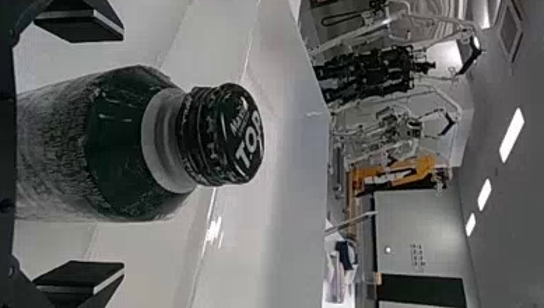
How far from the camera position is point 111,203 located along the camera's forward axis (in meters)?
0.11

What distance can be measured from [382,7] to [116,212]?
354.7cm

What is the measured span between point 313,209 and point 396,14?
124.81 inches

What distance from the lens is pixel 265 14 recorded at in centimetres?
34.7

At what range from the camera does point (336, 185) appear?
4.61 metres

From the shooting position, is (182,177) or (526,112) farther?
(526,112)

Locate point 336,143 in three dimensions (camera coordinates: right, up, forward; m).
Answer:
(0.993, 0.163, 4.707)

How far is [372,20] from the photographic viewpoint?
3.10 meters

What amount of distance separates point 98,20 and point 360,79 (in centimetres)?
300.5

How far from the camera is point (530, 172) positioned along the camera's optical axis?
4.19 m

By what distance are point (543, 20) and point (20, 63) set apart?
4.86m

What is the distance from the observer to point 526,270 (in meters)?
4.60

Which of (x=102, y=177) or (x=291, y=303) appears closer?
(x=102, y=177)

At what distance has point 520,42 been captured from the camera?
155.57 inches

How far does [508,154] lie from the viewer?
4787 mm

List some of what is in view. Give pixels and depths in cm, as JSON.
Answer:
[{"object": "dark bottle", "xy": [119, 151], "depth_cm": 10.4}]

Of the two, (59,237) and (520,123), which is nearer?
(59,237)

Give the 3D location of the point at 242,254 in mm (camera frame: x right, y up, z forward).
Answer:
(-36, -121, 369)
